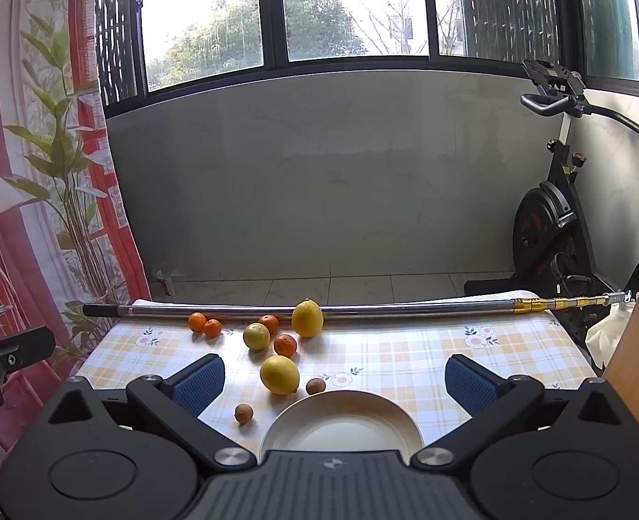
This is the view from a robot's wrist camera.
For the point at x=568, y=227 versus the point at x=397, y=150, closer to the camera is the point at x=568, y=227.
From the lens, the point at x=236, y=213 is about 1.7 m away.
The estimated depth of the point at x=261, y=273 from the camera is 1.8 m.
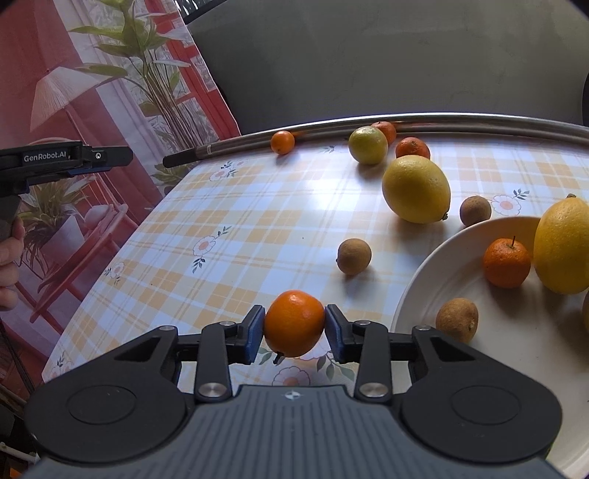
For the point at x=130, y=47 versus the point at x=340, y=220, closer to the camera is the point at x=340, y=220.
From the lens, the point at x=404, y=284 is about 0.2 m away.
The estimated depth of the point at x=237, y=379 from the camera is 0.2 m.
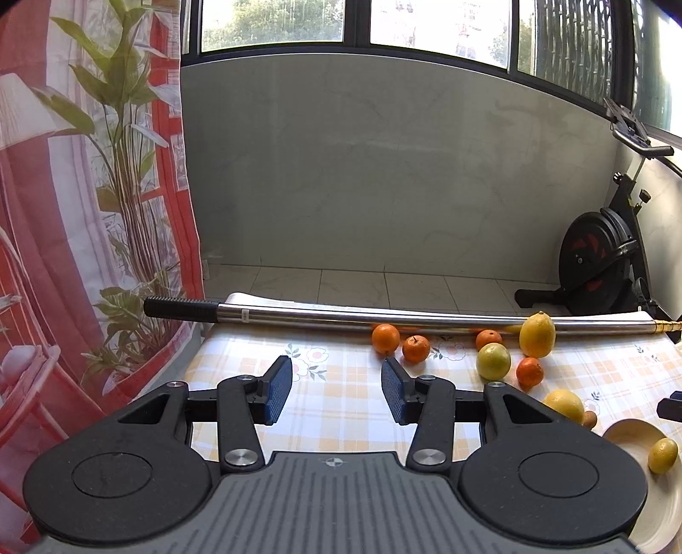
For the point at x=533, y=243 versus the point at x=306, y=64, closer to the camera is the point at x=306, y=64.
From the lens, the point at x=559, y=340 is about 0.4 m away.
The estimated depth of the point at x=221, y=147 from the camera is 1.2 m.
